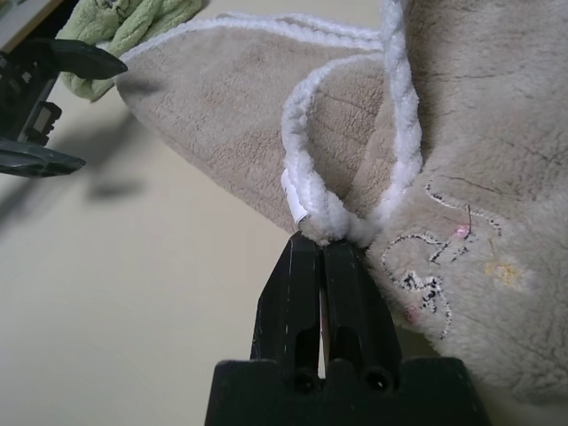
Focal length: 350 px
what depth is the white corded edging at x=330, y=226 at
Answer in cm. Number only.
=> 11.4
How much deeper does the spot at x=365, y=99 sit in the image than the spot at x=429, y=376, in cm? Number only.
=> 9.7
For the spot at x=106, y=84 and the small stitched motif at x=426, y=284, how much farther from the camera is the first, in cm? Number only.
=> 25.9
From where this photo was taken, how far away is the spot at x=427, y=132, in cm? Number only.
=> 13.7
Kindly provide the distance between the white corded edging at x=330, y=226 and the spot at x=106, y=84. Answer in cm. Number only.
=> 34.4
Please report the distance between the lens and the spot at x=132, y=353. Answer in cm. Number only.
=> 17.3
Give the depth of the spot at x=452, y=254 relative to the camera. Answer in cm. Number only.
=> 10.3
